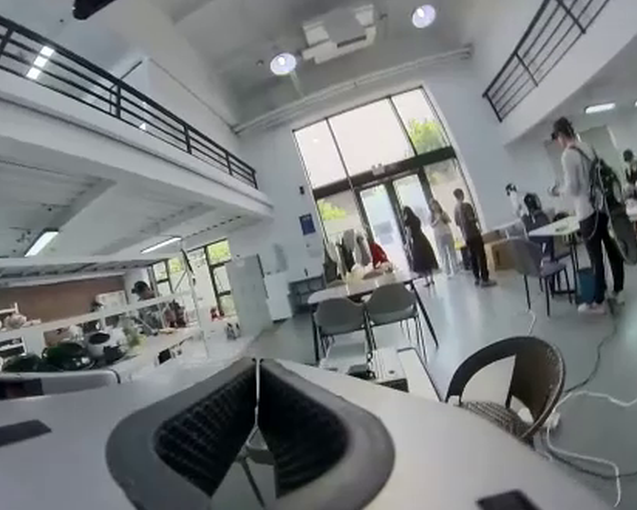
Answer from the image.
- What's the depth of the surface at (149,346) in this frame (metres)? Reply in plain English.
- 1.65m or so.
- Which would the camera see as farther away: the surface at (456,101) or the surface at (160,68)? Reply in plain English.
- The surface at (456,101), I'd say.
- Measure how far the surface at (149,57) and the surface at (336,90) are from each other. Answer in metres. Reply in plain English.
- Just about 3.92m.
